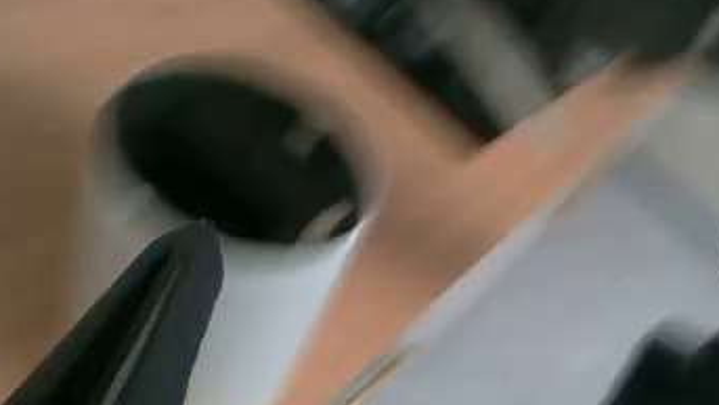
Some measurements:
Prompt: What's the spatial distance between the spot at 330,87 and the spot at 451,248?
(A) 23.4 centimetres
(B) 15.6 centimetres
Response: A

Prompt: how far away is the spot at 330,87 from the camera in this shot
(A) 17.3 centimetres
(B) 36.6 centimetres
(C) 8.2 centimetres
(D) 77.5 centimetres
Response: D

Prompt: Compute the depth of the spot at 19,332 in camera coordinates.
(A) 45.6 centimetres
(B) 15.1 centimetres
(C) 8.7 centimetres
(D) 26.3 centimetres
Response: A

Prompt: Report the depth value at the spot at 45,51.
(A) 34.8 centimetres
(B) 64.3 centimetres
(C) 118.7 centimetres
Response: B

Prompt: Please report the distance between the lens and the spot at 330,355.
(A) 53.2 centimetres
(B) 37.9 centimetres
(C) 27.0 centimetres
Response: A

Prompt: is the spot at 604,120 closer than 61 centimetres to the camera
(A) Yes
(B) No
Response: B

